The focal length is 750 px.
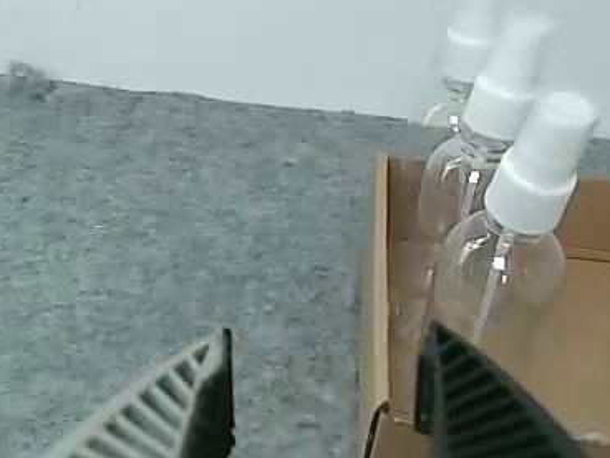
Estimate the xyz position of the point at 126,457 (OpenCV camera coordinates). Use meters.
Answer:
(-0.023, 0.029, 0.096)

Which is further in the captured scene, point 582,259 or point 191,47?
point 191,47

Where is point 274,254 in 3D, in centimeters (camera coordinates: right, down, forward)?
(-1.7, 1.4, 40.5)

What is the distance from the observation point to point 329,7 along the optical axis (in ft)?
1.638

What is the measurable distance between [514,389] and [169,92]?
472mm

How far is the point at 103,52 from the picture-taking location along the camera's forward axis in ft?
1.748

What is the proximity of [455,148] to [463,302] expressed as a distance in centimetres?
7.2

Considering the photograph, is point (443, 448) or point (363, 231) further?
point (363, 231)

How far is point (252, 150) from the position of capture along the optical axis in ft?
1.611

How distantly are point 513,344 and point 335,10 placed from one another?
0.299 m

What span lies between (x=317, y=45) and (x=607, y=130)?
21.8 cm

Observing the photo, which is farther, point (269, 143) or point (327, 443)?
point (269, 143)

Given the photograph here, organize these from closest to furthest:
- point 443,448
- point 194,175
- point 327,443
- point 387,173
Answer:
1. point 443,448
2. point 327,443
3. point 387,173
4. point 194,175

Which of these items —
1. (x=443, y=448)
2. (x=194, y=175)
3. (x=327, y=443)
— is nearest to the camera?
(x=443, y=448)

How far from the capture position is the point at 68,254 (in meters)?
0.395

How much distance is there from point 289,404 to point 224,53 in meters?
0.289

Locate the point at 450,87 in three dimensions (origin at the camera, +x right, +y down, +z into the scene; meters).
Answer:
(0.064, -0.063, 0.330)

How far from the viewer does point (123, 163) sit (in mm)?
470

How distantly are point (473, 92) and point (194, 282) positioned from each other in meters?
0.173

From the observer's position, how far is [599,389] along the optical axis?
338mm

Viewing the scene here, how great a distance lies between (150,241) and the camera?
1.339 feet

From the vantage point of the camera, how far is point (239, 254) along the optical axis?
0.403 meters

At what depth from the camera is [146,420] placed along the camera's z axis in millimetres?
103
